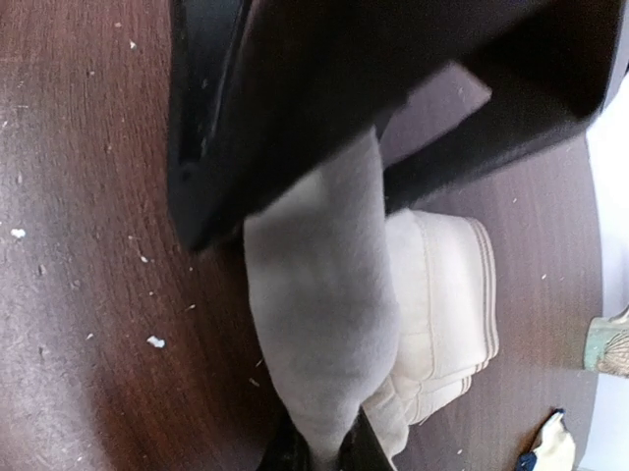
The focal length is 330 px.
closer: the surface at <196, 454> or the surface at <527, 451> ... The surface at <196, 454>
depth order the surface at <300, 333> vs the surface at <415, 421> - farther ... The surface at <415, 421>
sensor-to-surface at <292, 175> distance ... 1.6 inches
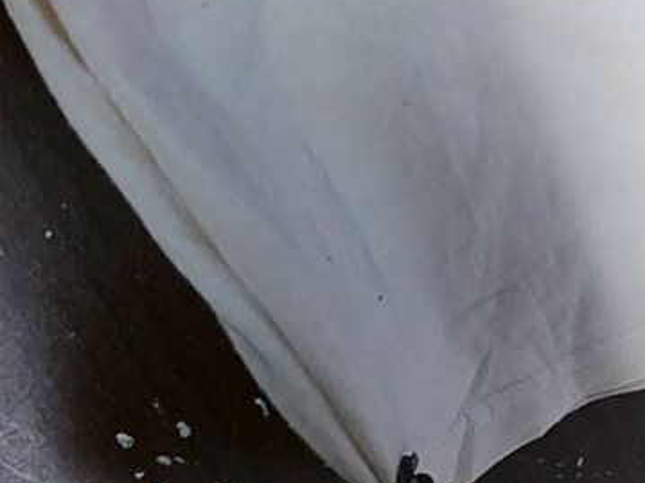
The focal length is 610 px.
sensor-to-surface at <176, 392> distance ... 5.0 inches
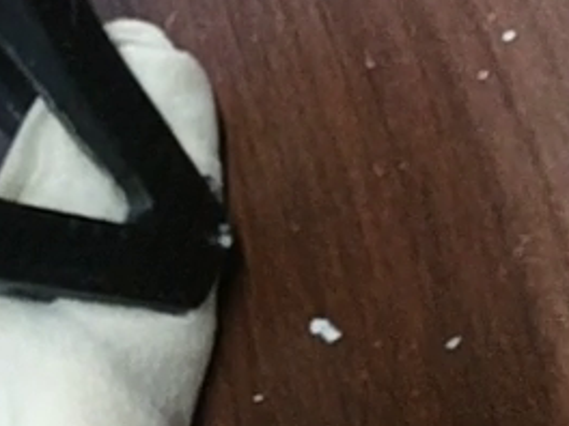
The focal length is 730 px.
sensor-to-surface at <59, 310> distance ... 3.6 inches
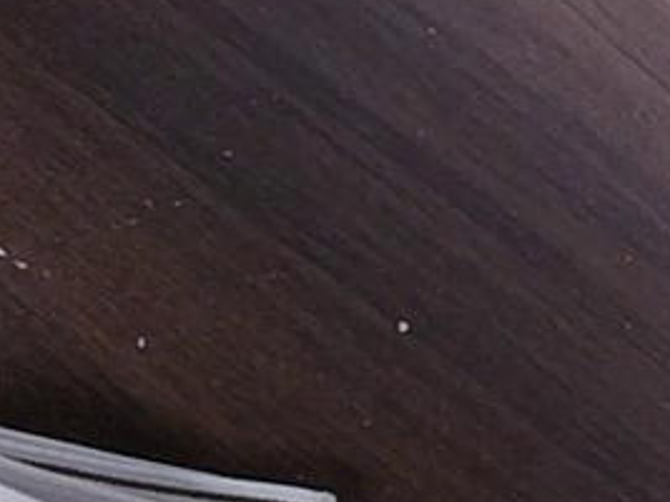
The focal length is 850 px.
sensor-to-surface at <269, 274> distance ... 6.7 inches
